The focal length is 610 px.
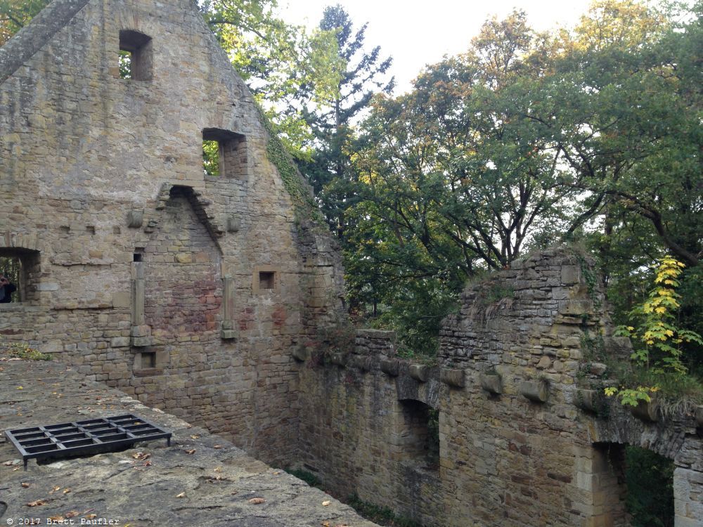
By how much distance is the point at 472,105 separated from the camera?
44.6ft

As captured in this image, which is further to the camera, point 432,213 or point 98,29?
point 432,213

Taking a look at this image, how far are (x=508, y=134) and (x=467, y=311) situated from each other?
5.50 metres

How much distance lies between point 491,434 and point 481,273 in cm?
241

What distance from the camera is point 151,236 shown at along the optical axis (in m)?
11.1

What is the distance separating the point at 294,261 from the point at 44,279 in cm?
487

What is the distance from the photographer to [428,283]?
15.3 meters

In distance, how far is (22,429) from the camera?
4.82m

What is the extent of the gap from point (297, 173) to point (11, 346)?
21.3 feet

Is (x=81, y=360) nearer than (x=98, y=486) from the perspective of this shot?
No

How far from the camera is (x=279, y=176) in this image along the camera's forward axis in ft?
42.2

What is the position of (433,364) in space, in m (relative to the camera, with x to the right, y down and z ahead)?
(1.27, 1.56, 9.48)

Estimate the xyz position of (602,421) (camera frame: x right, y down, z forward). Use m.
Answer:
(2.85, 1.79, 6.95)

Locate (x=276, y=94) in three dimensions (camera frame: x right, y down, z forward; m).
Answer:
(-2.18, -4.93, 17.84)

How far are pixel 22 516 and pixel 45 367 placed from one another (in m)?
4.96

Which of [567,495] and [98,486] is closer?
[98,486]

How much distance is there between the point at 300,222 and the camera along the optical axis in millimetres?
12984

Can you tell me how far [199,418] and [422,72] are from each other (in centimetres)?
1028

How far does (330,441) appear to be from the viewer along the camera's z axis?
11.8 m

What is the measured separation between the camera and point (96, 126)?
10469mm

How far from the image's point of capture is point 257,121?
1261 centimetres

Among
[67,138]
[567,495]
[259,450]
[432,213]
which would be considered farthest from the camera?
[432,213]

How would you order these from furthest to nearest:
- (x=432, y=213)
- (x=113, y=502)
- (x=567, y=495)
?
(x=432, y=213)
(x=567, y=495)
(x=113, y=502)
